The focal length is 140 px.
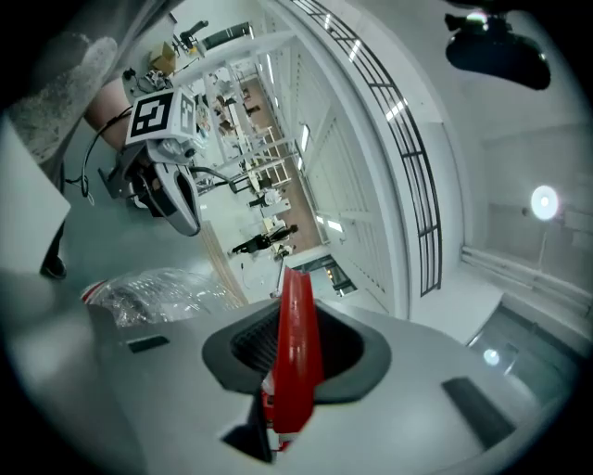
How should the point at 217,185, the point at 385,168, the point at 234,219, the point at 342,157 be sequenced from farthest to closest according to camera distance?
1. the point at 234,219
2. the point at 342,157
3. the point at 385,168
4. the point at 217,185

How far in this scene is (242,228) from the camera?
4007mm

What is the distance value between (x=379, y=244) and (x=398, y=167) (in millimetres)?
1116

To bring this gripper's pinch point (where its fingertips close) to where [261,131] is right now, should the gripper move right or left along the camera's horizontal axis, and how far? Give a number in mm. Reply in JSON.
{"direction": "left", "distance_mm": 493}

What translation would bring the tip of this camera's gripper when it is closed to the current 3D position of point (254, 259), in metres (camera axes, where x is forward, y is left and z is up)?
(4.035, 1.329, -0.757)

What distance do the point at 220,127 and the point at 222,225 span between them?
205.4cm

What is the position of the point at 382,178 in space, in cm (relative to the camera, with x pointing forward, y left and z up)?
(157.1, -107.1, 69.0)

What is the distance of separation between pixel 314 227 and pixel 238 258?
3667 millimetres

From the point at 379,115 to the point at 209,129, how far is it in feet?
9.096

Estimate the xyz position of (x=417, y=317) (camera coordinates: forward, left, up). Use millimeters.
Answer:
(1893, -2203, -1570)

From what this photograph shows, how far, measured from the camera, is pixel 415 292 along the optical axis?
5.859 ft

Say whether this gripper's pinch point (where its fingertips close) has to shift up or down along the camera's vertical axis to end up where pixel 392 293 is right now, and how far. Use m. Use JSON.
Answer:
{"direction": "down", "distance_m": 0.937}

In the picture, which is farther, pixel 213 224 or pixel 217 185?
pixel 213 224

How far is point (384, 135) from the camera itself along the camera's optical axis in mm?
1380

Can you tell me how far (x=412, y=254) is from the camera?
166.4 centimetres

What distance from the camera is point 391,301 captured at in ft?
6.597

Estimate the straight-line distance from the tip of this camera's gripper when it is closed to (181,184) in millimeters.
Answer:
220

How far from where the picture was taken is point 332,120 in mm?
2187

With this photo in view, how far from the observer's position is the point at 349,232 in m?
3.841

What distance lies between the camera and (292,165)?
18.382 feet

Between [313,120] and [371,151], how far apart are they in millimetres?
2486

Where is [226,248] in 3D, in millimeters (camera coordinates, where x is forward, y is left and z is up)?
(2821, 1538, -331)

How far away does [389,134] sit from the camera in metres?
1.373

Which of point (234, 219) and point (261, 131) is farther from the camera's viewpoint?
point (234, 219)

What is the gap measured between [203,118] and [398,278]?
4107 millimetres

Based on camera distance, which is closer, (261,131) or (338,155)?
(261,131)

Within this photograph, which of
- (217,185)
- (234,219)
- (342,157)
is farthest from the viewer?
(234,219)
